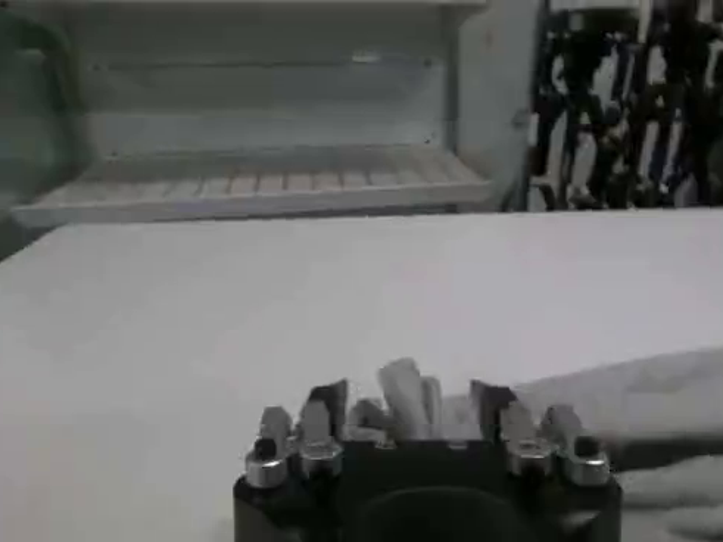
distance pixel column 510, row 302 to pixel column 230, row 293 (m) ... 0.253
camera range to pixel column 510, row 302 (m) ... 0.425
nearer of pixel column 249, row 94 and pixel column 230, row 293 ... pixel column 230, row 293
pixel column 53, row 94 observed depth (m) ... 1.130
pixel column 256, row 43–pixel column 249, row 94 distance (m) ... 0.120
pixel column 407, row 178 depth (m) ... 1.053
